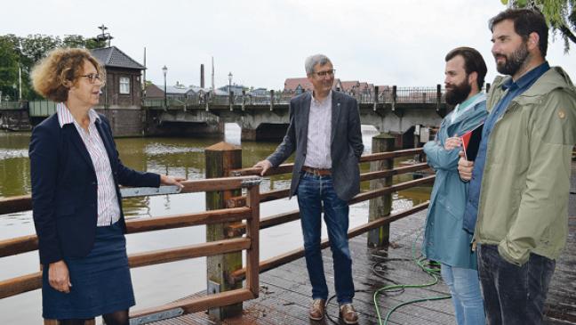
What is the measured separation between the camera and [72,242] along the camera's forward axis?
81.7 inches

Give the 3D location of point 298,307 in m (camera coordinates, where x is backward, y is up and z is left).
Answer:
(-3.93, -1.21, -0.09)

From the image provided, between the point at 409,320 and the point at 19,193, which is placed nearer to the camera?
the point at 409,320

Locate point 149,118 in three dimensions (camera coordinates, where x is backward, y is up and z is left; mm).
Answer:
(-45531, 4198, 13324)

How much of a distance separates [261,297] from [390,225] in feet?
11.0

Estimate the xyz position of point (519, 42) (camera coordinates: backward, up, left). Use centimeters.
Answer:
(-200, 51, -98)

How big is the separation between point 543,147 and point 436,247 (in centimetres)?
101

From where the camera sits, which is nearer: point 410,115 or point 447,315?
point 447,315

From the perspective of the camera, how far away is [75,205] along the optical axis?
208cm

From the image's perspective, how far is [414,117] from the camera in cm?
2800

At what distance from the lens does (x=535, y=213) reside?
5.91 feet

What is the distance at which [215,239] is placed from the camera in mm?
3533

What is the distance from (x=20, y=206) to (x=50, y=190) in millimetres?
617

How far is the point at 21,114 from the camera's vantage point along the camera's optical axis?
51.5 metres

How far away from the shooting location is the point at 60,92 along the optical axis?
2156 mm

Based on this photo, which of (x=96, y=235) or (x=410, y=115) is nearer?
(x=96, y=235)

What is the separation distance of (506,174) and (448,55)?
946mm

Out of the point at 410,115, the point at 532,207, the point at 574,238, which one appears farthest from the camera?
the point at 410,115

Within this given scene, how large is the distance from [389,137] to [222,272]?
2.87 metres

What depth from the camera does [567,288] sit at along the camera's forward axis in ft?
14.3

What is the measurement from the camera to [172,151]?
30125mm

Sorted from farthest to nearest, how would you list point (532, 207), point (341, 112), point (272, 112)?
point (272, 112) > point (341, 112) > point (532, 207)

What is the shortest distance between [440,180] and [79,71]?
1956mm
